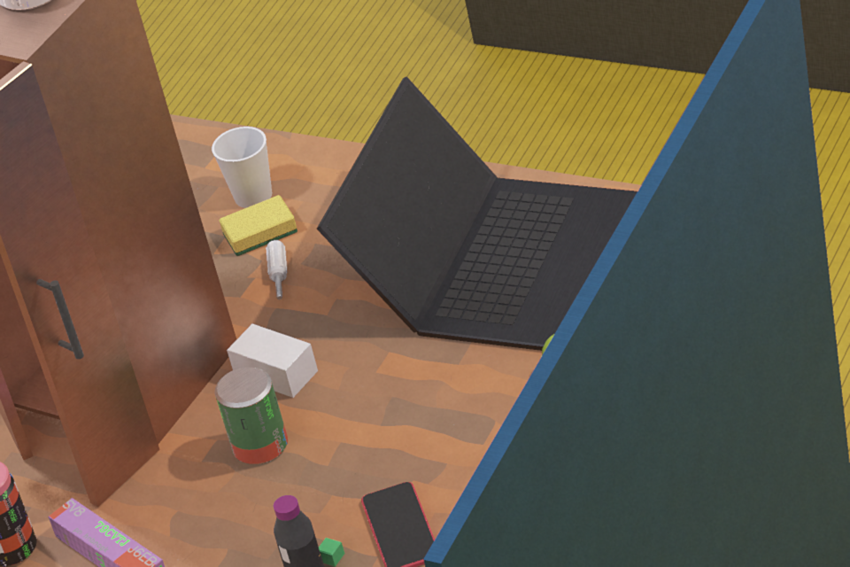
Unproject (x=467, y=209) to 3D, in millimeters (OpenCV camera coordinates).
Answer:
(58, -103, 3856)

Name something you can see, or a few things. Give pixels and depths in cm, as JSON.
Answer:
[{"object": "sponge", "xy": [258, 225], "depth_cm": 390.9}, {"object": "cup", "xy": [244, 165], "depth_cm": 392.6}]

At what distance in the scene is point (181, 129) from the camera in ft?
13.66

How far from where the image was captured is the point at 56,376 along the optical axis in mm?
3429

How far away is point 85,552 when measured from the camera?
3498 mm

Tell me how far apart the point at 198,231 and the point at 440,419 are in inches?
15.73

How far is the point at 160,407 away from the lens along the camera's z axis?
3632mm

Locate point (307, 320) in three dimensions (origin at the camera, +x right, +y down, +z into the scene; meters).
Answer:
(-0.160, 0.050, 3.781)

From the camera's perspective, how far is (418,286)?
12.253 ft

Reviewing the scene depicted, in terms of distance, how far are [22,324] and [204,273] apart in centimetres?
27.5

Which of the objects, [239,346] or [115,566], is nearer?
[115,566]

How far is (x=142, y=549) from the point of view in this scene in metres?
3.45

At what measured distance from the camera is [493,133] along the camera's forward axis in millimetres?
5186

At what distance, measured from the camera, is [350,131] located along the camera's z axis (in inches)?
207.44

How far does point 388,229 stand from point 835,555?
0.89 metres

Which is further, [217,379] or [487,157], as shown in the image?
[487,157]

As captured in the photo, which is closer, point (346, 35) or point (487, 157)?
point (487, 157)

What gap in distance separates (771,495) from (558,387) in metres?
0.84
